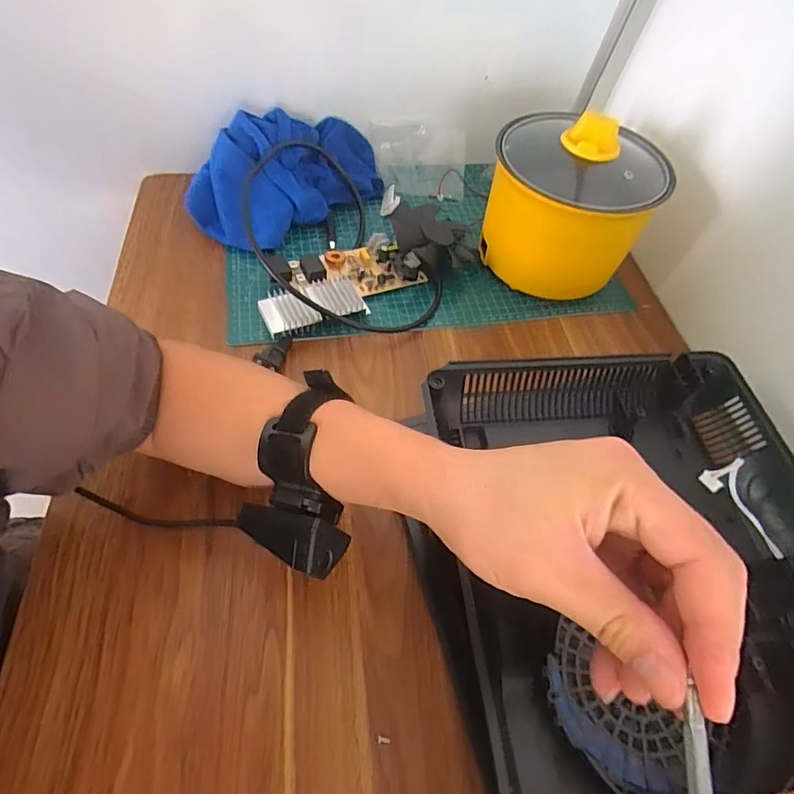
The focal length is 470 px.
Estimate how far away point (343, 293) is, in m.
0.47
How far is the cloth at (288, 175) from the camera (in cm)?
53.0
